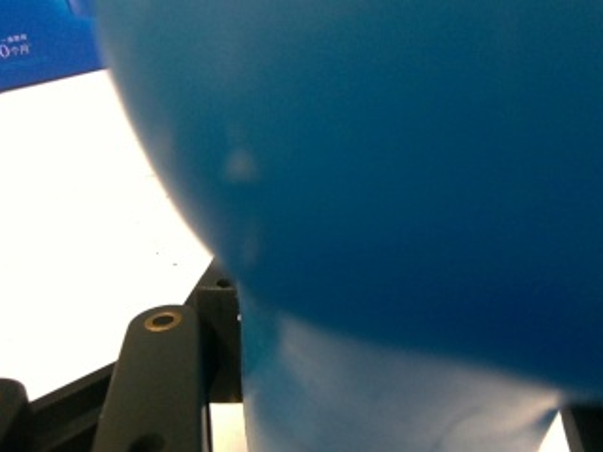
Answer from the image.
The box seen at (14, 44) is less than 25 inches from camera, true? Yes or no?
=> yes
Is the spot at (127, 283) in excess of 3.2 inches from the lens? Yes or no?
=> yes
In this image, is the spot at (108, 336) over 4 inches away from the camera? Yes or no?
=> yes
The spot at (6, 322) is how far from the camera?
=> Estimated at 7.4 inches.
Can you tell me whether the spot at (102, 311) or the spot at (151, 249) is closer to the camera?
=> It looks like the spot at (102, 311) is nearer.
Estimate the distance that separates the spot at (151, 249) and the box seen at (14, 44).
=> Around 10.4 inches, point to point.
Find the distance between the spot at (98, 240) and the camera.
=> About 8.9 inches.
